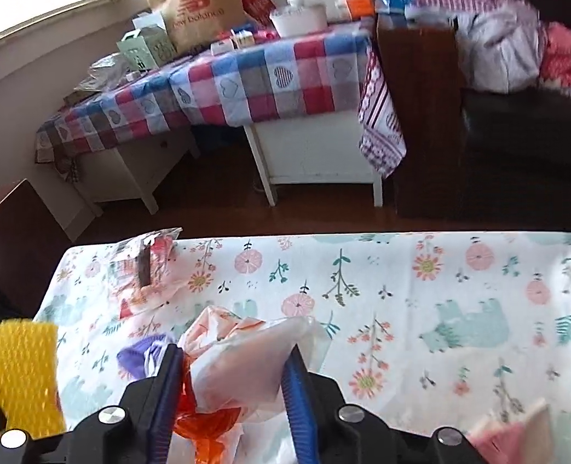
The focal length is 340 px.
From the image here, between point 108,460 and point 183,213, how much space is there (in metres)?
1.269

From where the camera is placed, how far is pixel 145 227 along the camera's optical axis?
4.116 feet

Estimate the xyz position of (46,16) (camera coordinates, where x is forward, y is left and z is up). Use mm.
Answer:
(1050, 1050, 1078)

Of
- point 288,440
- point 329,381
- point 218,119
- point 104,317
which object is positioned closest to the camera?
point 329,381

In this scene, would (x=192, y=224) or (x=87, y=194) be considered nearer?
(x=192, y=224)

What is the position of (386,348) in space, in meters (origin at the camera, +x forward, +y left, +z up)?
(0.198, -0.066, -0.071)

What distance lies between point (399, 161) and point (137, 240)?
2.288ft

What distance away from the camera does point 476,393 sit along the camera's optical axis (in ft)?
0.526

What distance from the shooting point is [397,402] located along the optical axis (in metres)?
0.170

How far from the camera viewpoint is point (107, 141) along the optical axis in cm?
106.6

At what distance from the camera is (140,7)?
1.368 meters

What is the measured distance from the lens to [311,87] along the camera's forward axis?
80.3cm

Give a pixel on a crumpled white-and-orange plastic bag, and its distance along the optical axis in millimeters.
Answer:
(245, 370), 102 millimeters

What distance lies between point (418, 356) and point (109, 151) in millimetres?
1240

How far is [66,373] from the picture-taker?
0.741 feet

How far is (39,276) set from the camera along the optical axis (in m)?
0.508

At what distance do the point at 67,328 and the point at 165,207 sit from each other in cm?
111.3

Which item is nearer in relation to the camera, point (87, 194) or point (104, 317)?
point (104, 317)
